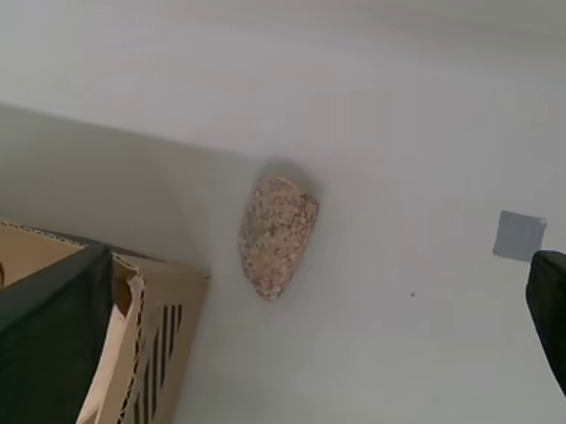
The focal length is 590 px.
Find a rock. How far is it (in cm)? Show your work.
Position in the image: (280, 216)
Endpoints: (254, 285), (293, 181)
Size in pixels = √((293 - 254)² + (285 - 181)²) = 111 px
True size ≈ 6.5 cm
Distance = focal length · true size / size in pixels = 590 · 6.5 / 111 = 34.5 cm
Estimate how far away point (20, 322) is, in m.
0.075
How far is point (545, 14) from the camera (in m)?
0.353
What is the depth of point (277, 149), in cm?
36.9
